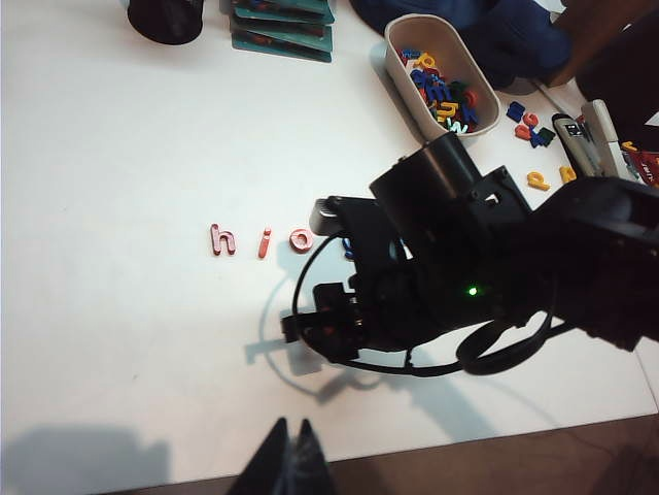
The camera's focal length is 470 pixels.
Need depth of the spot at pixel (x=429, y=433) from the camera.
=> Somewhere near 44.7 centimetres.
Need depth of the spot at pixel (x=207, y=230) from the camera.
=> Somewhere near 46.5 centimetres.
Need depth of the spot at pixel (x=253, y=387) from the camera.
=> Somewhere near 41.4 centimetres.
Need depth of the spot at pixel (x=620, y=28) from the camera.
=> Somewhere near 68.8 centimetres.
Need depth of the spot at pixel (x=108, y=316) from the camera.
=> Somewhere near 40.1 centimetres.
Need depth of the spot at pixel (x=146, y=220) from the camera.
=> Somewhere near 44.9 centimetres.
